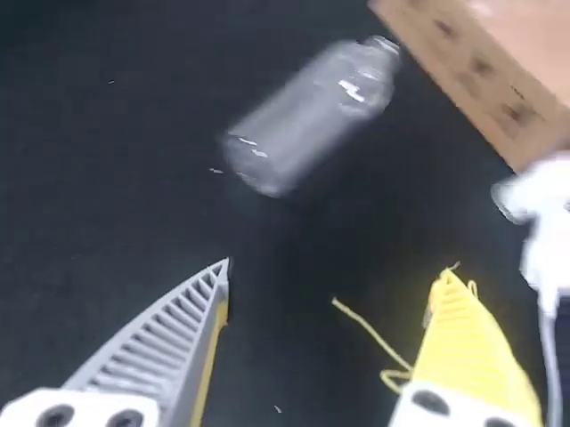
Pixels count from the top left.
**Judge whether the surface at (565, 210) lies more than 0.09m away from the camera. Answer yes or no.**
Yes.

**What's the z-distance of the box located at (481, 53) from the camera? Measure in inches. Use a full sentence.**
The box located at (481, 53) is at a depth of 8.3in.

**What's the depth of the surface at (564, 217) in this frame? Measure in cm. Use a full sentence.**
The surface at (564, 217) is at a depth of 20.5cm.

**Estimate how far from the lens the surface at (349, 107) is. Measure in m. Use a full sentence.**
From where the picture was taken, the surface at (349, 107) is about 0.236m away.

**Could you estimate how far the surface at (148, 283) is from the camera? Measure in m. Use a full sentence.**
The estimated depth of the surface at (148, 283) from the camera is 0.206m.

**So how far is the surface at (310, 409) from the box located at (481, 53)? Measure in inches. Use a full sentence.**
The segment joining the surface at (310, 409) and the box located at (481, 53) has a length of 7.7in.

